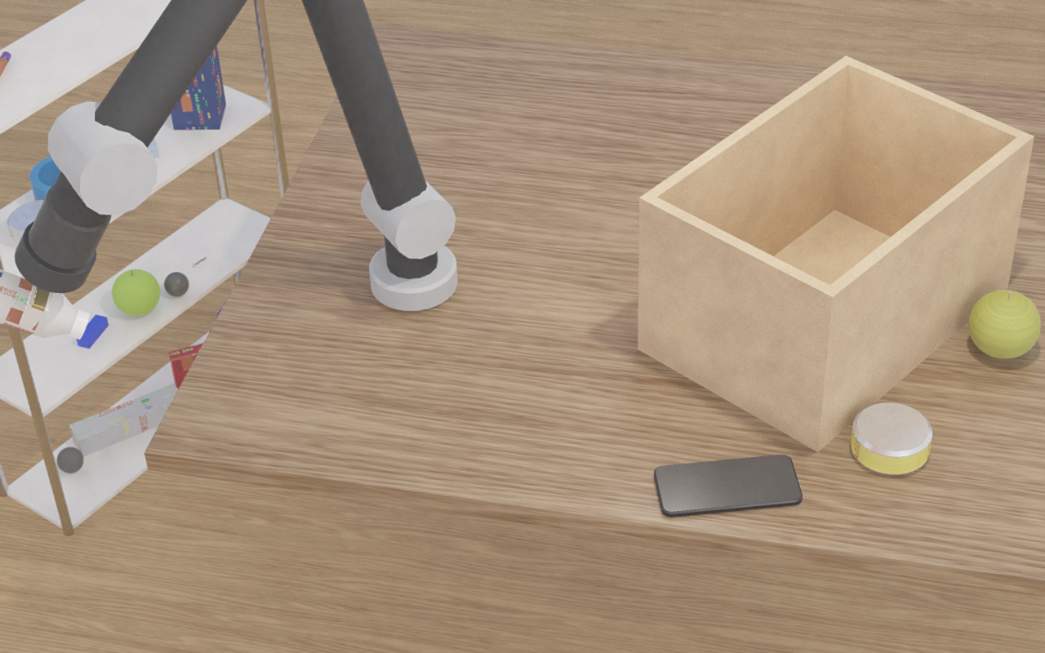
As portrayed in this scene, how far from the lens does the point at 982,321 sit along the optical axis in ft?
7.015

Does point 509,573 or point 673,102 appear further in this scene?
point 509,573

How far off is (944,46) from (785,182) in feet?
5.989

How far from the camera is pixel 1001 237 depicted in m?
2.188

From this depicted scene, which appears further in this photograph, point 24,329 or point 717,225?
point 717,225

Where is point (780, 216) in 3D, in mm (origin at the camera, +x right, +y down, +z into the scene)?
(313, -134, 2294)

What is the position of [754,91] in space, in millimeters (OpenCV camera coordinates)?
(322, -327, 2614)

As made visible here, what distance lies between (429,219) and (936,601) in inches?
42.30

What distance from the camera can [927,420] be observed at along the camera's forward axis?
80.80 inches

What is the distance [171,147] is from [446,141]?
56.3 centimetres

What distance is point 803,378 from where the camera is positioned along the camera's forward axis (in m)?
2.020

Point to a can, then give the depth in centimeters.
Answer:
(891, 438), 202.8 centimeters

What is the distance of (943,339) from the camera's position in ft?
7.193

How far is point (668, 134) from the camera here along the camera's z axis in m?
2.540

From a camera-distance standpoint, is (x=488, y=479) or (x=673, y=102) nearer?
(x=488, y=479)

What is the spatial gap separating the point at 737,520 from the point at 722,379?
0.639 ft

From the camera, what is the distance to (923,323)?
212.8cm

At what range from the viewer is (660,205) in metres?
2.052
